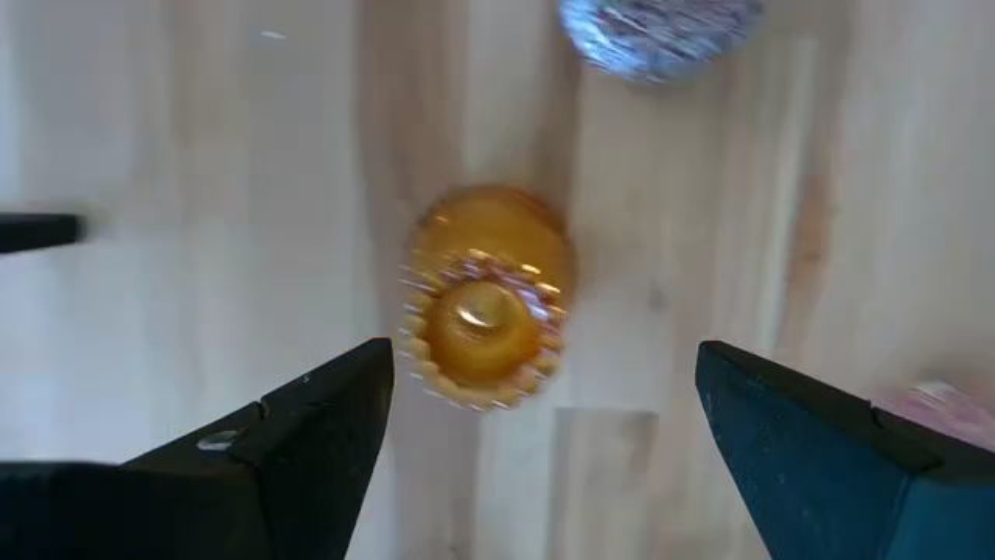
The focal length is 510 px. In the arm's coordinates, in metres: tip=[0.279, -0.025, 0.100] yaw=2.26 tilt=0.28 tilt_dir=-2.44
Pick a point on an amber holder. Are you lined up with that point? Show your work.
Amber holder: pixel (485, 318)
Where the gripper would land: (543, 362)
Offset right in the image ~ -0.014 m
Offset up in the image ~ 0.010 m
Image right, in the arm's axes = (cos(yaw), sin(yaw)) = (cos(2.26), sin(2.26)) = (-0.636, 0.772)
Image up, in the arm's axes = (-sin(yaw), cos(yaw)) = (-0.772, -0.636)
Move = offset right * image right + offset up * image up = -0.014 * (-0.636, 0.772) + 0.010 * (-0.772, -0.636) = (0.001, -0.017) m
Goal = tip + move = (0.279, -0.025) + (0.001, -0.017) = (0.280, -0.042) m
Length of the move = sqrt(0.001**2 + (-0.017)**2) = 0.017 m
Lined up (within 0.02 m)? 0.017 < 0.02, so yes
